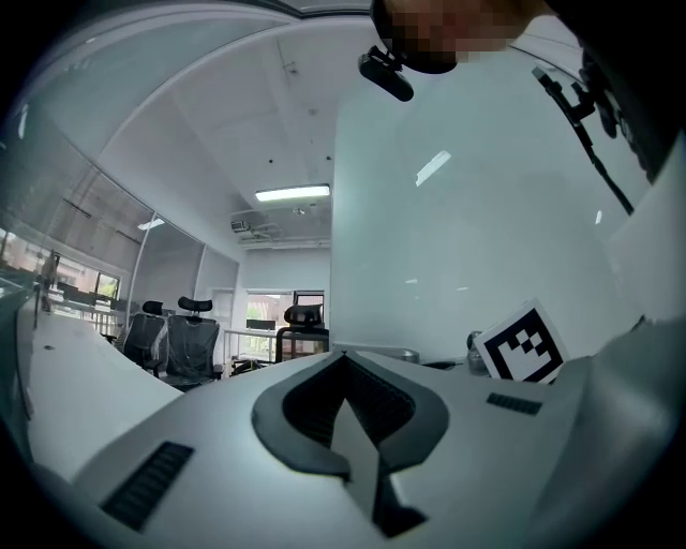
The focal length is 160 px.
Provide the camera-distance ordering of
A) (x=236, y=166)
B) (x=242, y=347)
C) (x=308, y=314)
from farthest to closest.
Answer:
(x=242, y=347)
(x=236, y=166)
(x=308, y=314)

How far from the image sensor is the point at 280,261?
4082 millimetres

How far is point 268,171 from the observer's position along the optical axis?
8.830 feet

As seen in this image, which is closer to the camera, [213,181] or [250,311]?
[213,181]

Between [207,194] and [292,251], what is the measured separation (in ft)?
7.767

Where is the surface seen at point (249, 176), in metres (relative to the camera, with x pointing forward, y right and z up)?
(2.751, -1.937, 2.036)

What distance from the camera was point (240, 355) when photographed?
3436mm

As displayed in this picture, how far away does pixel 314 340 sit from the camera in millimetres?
1043

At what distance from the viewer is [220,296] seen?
10.387 feet

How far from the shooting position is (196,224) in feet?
7.951

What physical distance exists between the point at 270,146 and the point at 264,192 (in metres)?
0.891

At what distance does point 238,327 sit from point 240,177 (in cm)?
354.8

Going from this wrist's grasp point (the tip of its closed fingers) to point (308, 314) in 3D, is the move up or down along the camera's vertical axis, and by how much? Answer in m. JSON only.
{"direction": "down", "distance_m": 0.238}

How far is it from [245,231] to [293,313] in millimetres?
3492

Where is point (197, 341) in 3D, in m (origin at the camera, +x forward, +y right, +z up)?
(1.161, -1.377, -0.626)

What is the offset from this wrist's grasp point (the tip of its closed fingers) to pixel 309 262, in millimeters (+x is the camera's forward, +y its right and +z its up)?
(3920, -877, 387)

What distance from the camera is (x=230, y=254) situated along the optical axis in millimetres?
3520

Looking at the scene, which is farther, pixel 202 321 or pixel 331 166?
pixel 331 166

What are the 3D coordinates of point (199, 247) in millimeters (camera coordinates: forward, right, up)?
(2574, -2849, 561)

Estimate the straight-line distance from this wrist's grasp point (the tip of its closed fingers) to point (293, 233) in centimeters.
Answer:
438.0

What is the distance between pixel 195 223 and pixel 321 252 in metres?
2.841

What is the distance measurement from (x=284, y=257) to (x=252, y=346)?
245.6 cm

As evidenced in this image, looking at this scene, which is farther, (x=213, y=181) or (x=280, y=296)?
(x=280, y=296)

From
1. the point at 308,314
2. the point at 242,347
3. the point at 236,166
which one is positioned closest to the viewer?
the point at 308,314

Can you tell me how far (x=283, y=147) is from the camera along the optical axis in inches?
87.81

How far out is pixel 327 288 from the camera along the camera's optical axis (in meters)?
3.869
